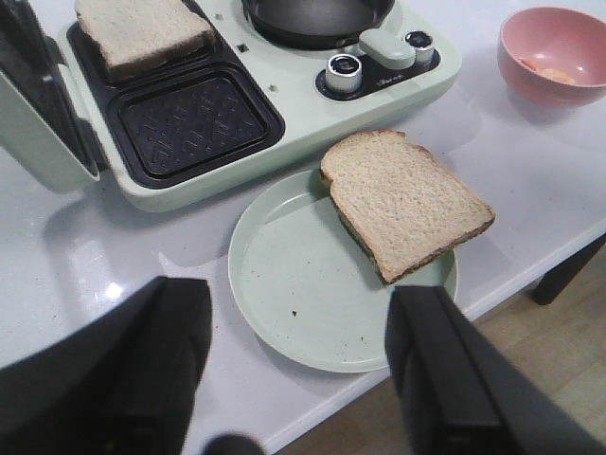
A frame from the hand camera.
Operator: Estimate the distance from the camera to the spot at 8,287. (Unit: centimeters) Number only.
Robot: 38.0
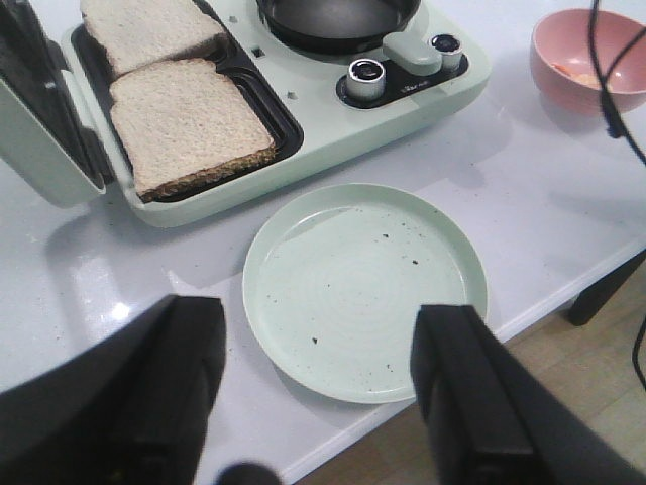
Operator: Estimate the distance from the camera to the spot at 563,439. (Unit: centimeters) Number only.
Robot: 7.2
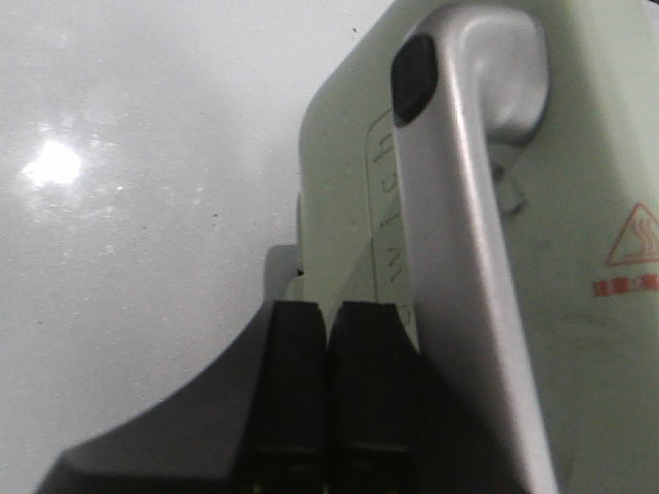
Operator: Estimate the distance from the camera to the spot at 218,50. (Unit: centimeters) Number only.
Robot: 38.7
